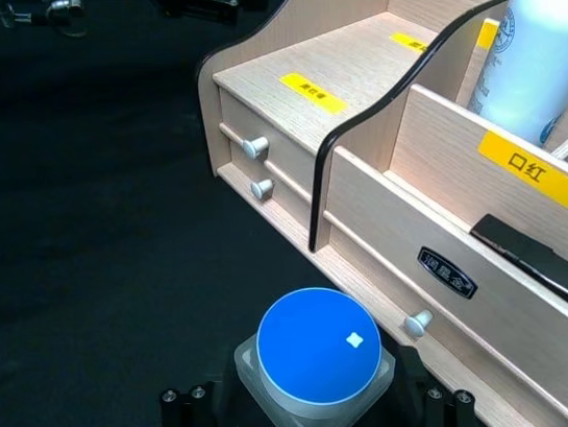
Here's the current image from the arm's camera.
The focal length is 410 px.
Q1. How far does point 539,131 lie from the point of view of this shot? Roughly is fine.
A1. 199 mm

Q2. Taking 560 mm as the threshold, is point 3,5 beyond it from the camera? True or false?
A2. False

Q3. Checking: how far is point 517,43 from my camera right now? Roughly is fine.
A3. 178 mm

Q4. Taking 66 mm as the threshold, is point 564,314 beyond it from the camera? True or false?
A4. True

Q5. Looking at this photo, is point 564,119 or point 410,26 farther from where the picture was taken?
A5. Point 410,26

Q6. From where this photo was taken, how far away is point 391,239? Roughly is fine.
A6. 204 mm

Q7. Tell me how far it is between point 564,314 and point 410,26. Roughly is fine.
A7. 256 mm

